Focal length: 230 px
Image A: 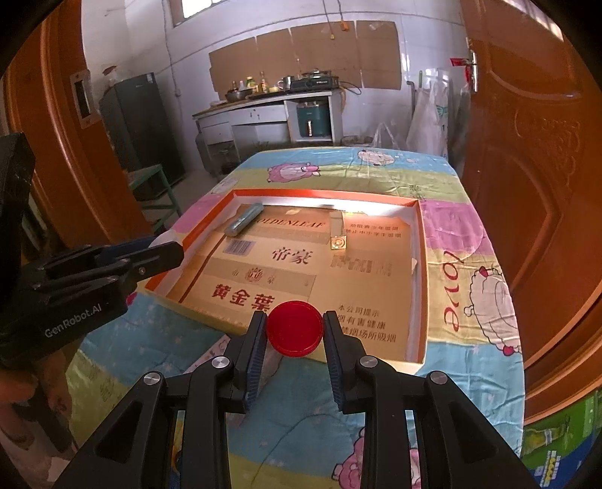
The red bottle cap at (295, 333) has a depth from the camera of 11.5cm.
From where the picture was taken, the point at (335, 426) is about 14.1cm away.
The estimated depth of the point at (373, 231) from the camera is 29.0cm.
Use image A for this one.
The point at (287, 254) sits 27.9cm from the camera.
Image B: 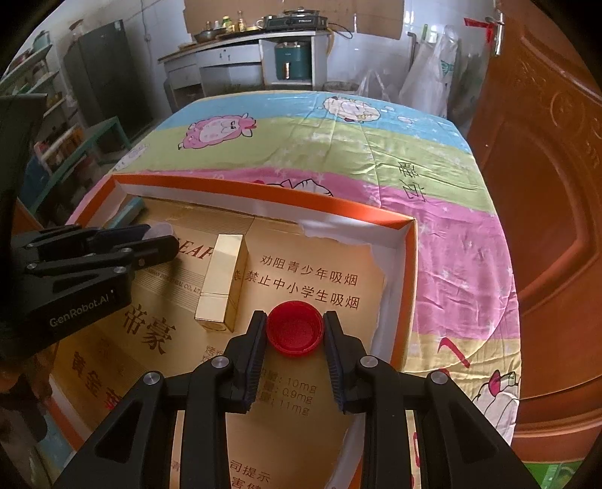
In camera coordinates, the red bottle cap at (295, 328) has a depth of 12.0cm.
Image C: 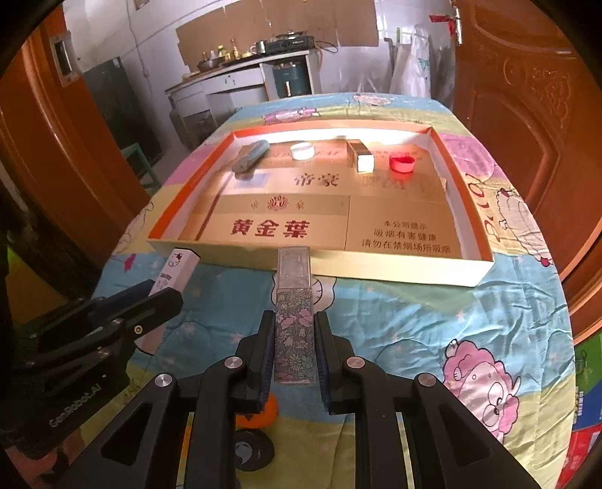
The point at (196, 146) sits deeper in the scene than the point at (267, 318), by 175.5cm.
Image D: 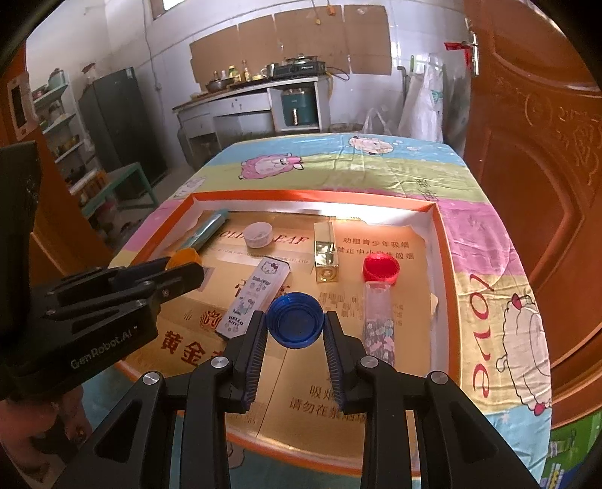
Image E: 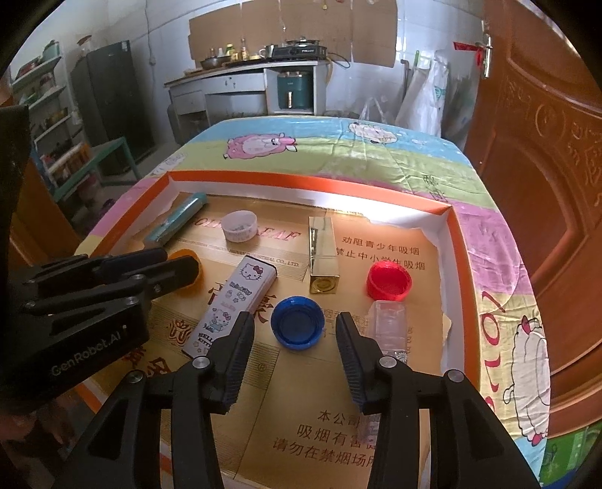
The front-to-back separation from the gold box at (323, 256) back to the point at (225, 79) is 102.3cm.
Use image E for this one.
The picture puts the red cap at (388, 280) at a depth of 14.9cm.
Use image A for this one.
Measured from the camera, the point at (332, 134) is 148.4cm away.
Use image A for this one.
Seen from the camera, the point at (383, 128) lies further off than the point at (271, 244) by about 77.7cm.
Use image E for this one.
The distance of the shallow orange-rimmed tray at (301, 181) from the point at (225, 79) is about 157.3cm.
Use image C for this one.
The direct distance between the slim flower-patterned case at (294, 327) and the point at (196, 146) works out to 226.2cm.
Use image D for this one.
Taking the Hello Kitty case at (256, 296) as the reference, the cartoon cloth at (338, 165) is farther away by 16.8cm.
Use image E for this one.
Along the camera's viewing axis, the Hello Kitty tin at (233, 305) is 13.5cm out.
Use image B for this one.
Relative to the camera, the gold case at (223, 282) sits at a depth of 12.5cm.
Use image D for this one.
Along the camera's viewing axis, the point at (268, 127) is 168.8cm out.
